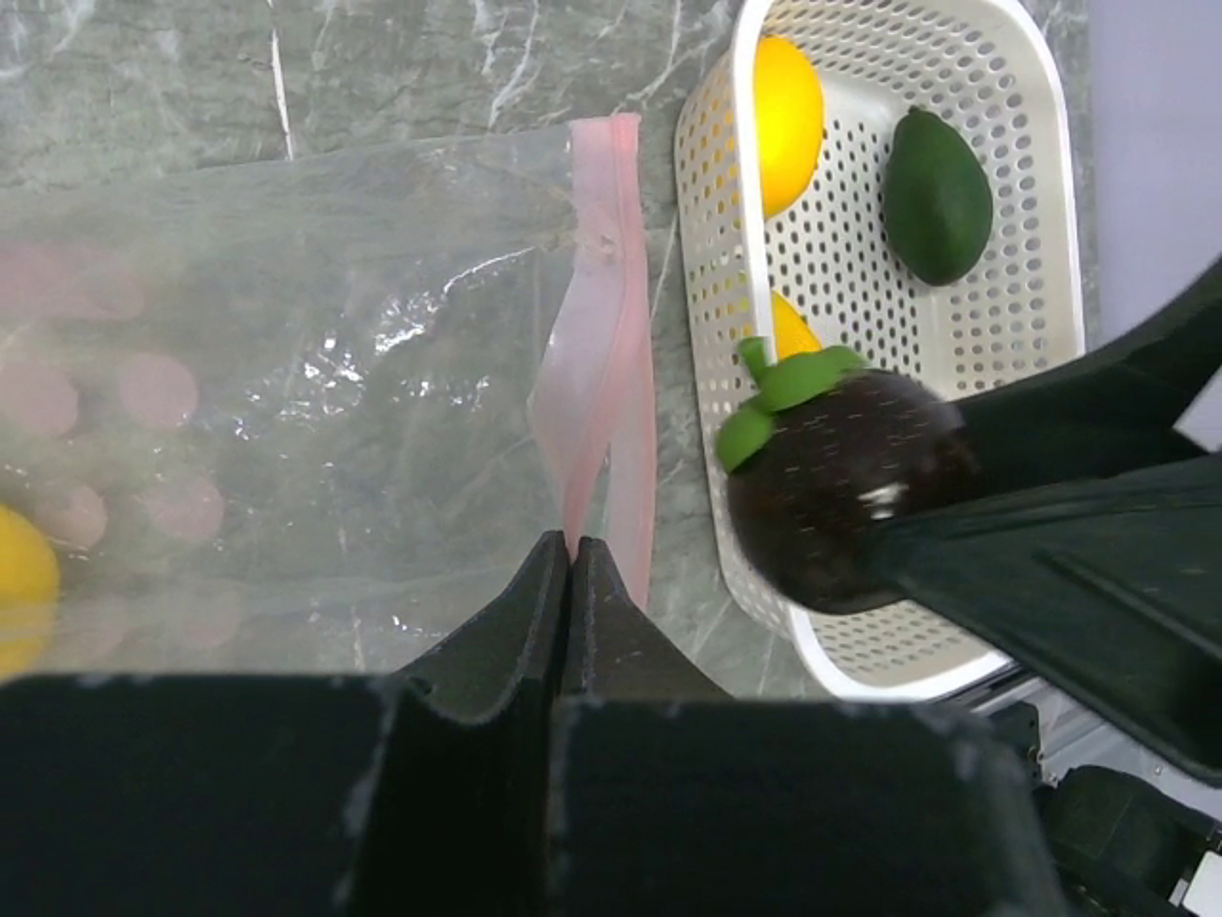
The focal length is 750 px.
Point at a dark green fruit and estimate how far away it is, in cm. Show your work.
Location: (936, 182)
Edge pixels: (937, 115), (937, 285)
Size in the image = 285 - 115 = 170 px
Physical size: about 9.7 cm
Depth = focal length * physical size / size in the image = 750 * 9.7 / 170 = 42.8 cm
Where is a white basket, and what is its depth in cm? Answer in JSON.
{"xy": [969, 62], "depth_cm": 42.1}
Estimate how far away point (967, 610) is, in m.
0.161
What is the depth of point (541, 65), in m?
0.354
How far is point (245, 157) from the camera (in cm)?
29.4
